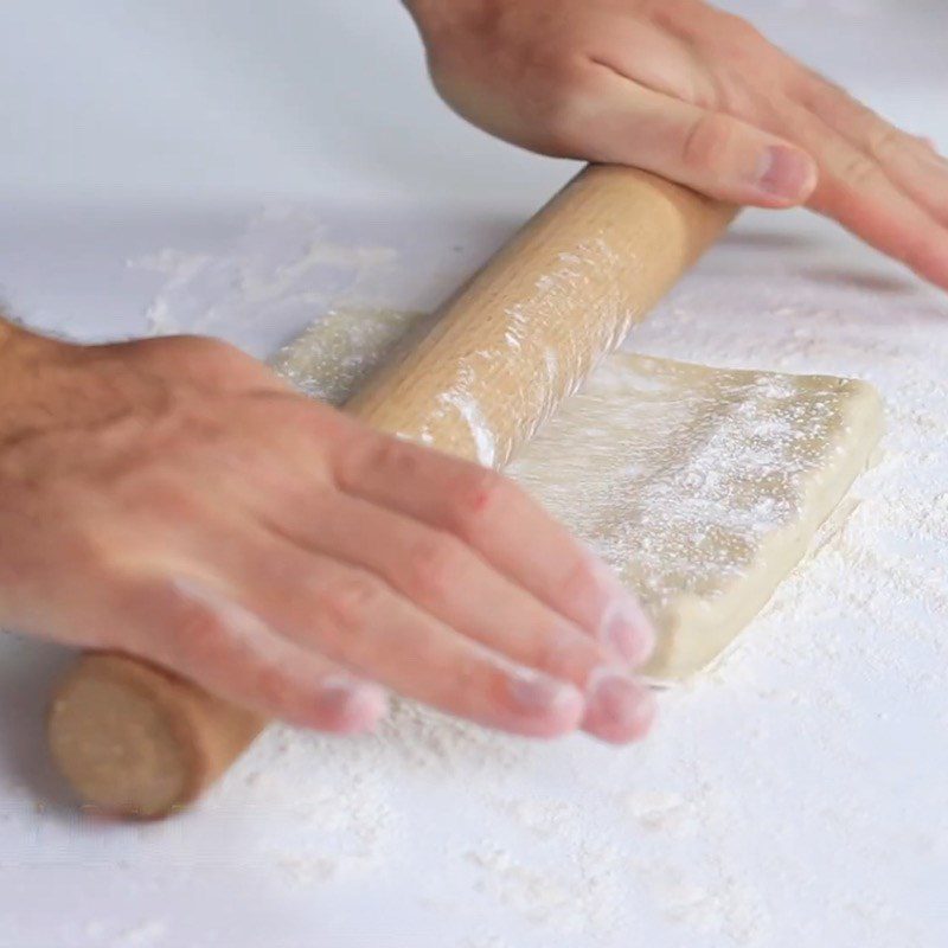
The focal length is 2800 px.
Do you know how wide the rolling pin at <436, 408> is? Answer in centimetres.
3.9
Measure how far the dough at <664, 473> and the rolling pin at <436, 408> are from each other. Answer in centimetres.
6.6
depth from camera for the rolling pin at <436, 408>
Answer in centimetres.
66.7
